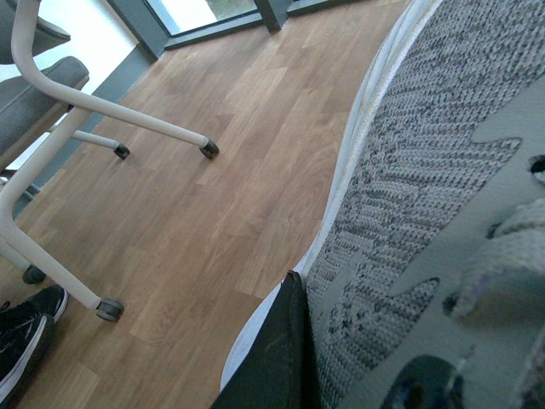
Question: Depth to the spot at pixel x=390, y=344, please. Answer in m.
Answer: 0.063 metres

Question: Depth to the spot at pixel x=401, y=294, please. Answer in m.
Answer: 0.065 metres

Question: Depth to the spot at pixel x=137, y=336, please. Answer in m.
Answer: 0.734 metres

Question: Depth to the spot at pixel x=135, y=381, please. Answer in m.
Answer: 0.663 metres

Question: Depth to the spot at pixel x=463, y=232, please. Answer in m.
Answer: 0.063 metres

